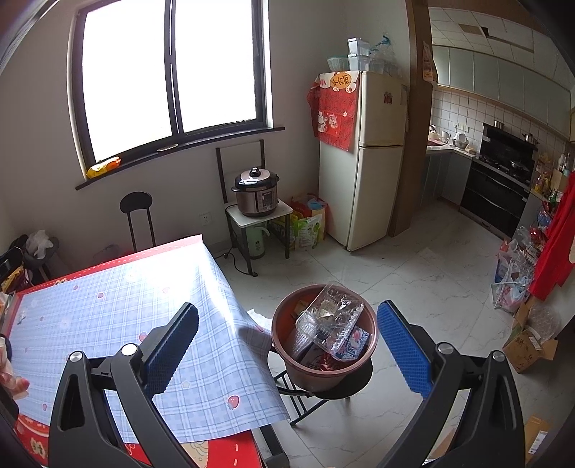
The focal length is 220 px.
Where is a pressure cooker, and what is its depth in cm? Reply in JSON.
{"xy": [256, 185], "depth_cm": 129.1}
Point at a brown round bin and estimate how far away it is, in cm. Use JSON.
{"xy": [312, 377], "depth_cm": 43.6}
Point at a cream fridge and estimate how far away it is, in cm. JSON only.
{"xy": [358, 179], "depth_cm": 140.9}
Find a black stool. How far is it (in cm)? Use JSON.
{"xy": [136, 200], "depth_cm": 110.7}
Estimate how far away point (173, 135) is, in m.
1.294
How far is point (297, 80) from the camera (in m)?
1.392
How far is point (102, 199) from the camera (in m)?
1.095
